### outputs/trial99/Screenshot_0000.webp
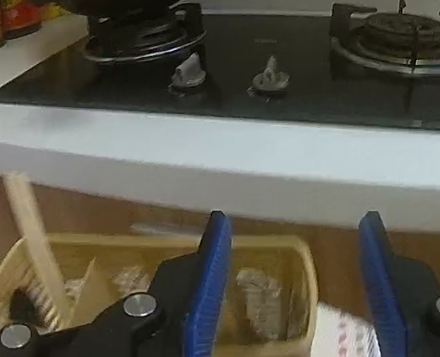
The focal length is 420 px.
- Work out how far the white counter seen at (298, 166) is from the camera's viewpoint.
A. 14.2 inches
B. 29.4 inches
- A
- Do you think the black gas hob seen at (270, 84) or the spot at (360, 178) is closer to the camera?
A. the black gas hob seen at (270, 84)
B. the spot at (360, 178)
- B
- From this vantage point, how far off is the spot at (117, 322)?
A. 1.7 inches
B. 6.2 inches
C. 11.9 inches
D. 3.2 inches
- D
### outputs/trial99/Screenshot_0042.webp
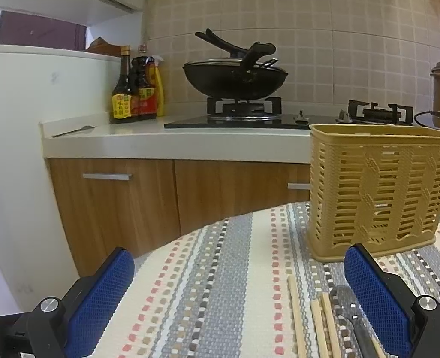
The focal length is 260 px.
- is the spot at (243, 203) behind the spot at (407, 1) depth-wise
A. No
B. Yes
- A
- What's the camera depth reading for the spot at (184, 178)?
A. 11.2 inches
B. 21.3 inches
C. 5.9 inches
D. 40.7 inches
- B
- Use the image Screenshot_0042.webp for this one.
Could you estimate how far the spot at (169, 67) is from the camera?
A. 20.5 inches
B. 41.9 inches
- B
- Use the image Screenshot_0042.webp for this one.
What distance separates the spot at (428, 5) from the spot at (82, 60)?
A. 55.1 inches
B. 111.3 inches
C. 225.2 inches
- A
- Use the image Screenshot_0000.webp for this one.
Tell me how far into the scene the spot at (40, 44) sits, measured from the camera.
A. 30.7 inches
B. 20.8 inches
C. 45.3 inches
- A
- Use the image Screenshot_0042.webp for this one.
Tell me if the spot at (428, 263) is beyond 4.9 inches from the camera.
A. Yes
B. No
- A
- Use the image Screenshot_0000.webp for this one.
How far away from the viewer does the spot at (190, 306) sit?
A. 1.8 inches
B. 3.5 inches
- B
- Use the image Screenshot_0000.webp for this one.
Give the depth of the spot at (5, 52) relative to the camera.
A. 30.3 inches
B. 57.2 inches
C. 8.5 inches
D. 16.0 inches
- A
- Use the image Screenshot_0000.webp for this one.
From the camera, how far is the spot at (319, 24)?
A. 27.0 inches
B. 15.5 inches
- A
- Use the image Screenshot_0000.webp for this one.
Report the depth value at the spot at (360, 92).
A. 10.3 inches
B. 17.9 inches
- B
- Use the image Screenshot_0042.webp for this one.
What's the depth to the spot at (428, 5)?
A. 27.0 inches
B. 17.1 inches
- A
